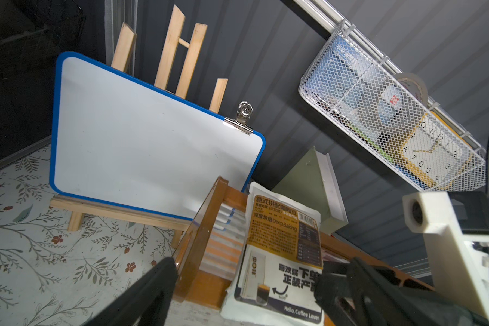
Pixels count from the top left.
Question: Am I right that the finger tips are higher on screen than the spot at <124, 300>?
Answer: Yes.

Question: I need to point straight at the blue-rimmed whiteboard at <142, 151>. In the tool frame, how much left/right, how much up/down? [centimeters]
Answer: To line the gripper up with the blue-rimmed whiteboard at <142, 151> in its own frame, it should move 18.9 cm to the left and 3.1 cm down.

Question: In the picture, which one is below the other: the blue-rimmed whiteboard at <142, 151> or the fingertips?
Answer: The fingertips appear below the blue-rimmed whiteboard at <142, 151> in the picture.

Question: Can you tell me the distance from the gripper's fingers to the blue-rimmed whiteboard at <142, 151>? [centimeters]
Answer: Right now, the blue-rimmed whiteboard at <142, 151> is 28.2 cm from the gripper tips.

